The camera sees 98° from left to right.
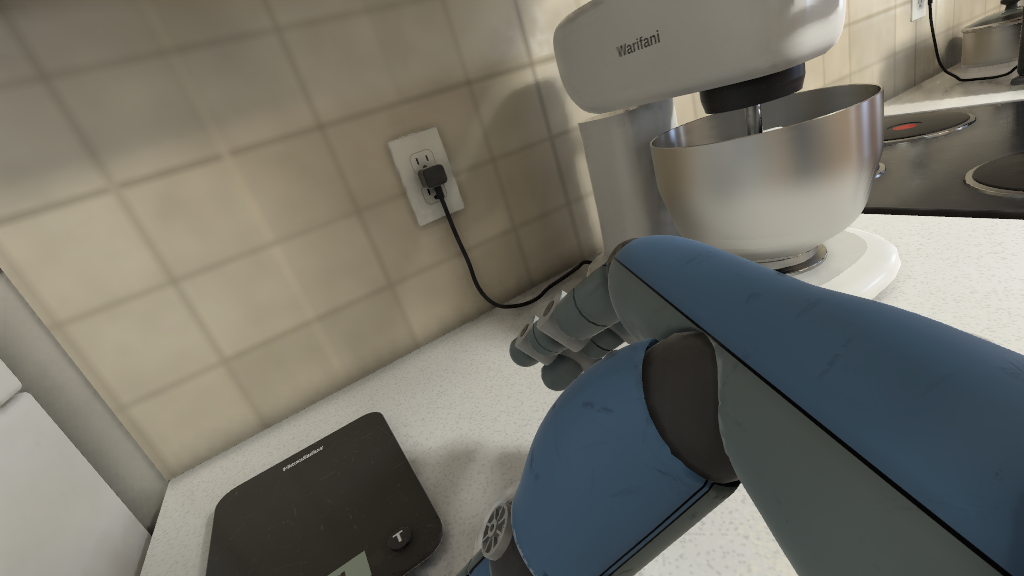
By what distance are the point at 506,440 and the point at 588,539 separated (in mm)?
304

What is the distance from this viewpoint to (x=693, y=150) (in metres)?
0.401

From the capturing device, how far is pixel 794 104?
498 millimetres

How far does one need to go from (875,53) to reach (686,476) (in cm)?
141.5

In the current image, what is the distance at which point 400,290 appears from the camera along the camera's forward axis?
0.617m

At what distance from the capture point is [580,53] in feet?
1.700

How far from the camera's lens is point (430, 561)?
0.319m

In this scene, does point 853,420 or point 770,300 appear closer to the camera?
point 853,420

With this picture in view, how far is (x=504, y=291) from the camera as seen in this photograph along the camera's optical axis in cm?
69.8

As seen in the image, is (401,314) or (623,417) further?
(401,314)

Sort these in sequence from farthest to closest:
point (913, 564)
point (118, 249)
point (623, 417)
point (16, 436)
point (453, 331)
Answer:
point (453, 331) > point (118, 249) > point (16, 436) > point (623, 417) > point (913, 564)

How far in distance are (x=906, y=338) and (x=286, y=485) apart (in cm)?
47.6

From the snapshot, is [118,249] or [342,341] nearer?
[118,249]

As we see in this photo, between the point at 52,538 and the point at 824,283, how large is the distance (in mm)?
709

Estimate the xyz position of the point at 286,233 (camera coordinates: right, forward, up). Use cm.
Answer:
(-27.1, 53.7, 6.5)

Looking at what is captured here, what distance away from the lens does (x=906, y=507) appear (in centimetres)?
6.2

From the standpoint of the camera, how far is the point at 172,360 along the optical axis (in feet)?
1.656

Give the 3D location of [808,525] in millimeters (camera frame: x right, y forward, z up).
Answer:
(49, 74, -39)

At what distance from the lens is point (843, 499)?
0.068m

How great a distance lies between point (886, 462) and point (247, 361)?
610mm

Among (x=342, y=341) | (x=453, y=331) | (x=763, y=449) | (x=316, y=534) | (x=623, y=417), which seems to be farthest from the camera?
(x=453, y=331)

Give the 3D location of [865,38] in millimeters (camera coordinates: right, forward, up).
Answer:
(825, 1043, 582)

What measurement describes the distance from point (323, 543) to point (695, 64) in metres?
0.508
